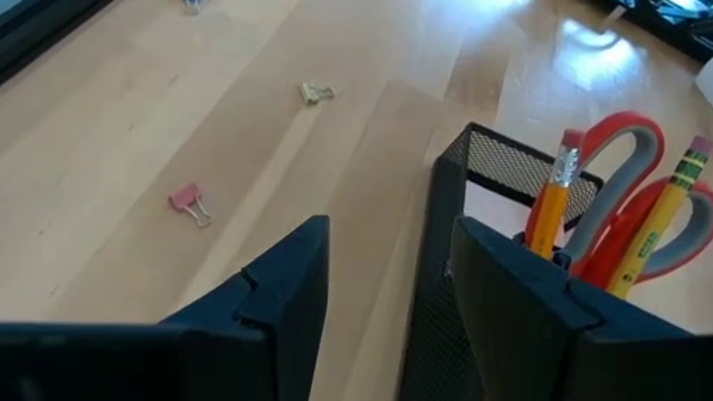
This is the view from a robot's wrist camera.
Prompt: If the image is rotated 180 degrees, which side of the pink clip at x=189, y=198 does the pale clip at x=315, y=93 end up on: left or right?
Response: left

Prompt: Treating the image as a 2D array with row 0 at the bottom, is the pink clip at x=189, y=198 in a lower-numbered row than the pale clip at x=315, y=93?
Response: yes

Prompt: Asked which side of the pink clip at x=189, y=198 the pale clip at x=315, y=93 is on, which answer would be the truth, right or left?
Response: right

